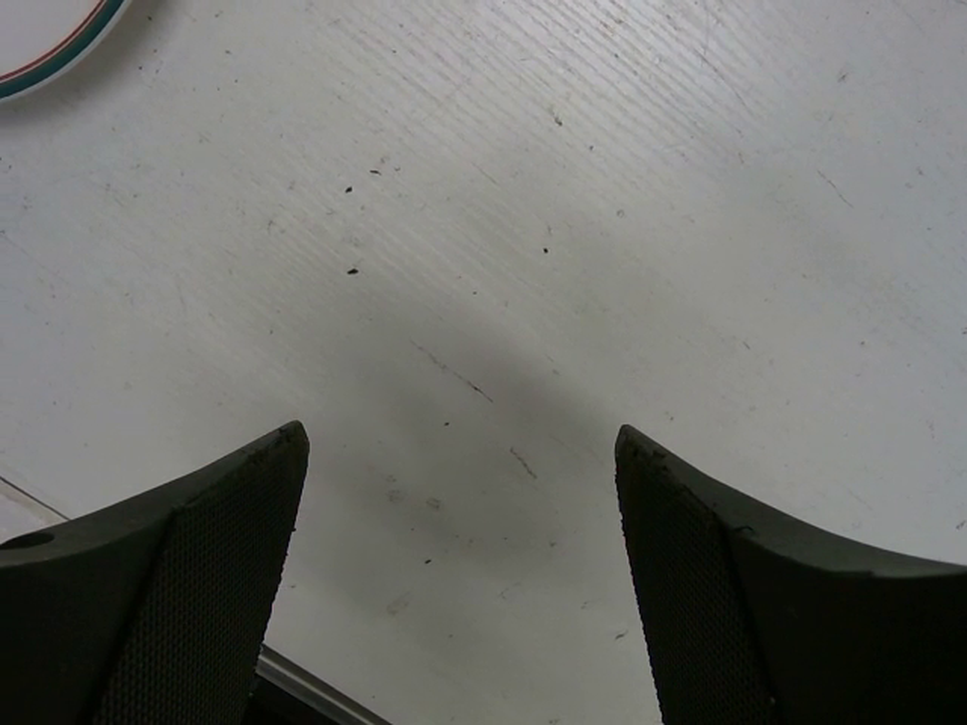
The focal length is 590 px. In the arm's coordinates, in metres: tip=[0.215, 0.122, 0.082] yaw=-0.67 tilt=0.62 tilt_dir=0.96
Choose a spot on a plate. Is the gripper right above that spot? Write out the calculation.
Plate: pixel (46, 33)
Spot straight below the gripper: (476, 363)
Error right in the image: about -0.133 m
Error up in the image: about 0.107 m
Image right, in the arm's axes = (cos(yaw), sin(yaw)) = (cos(-0.67), sin(-0.67)) = (0.784, -0.621)
Image up, in the arm's axes = (-sin(yaw), cos(yaw)) = (0.621, 0.784)
Move = error right * image right + error up * image up = -0.133 * (0.784, -0.621) + 0.107 * (0.621, 0.784) = (-0.038, 0.166) m
New position = tip + move = (0.215, 0.122) + (-0.038, 0.166) = (0.177, 0.288) m
Length of the move = sqrt((-0.038)^2 + 0.166^2) = 0.170 m
Lined up (within 0.02 m)? 0.170 >= 0.02, so no
